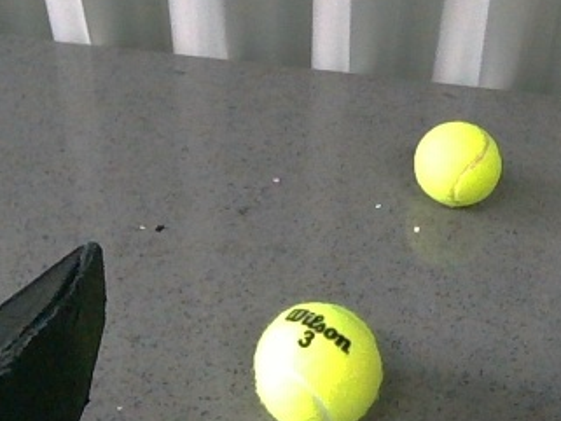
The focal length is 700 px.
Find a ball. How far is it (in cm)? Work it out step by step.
Location: (318, 369)
Endpoints: (254, 368), (381, 368)
Span in the image = 381 - 254 = 127 px
True span ~ 6.7 cm
Distance = focal length * true span / span in the image = 700 * 6.7 / 127 = 36.9 cm
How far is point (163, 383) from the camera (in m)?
0.402
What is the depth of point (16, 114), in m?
0.652
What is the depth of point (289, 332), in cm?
36.6
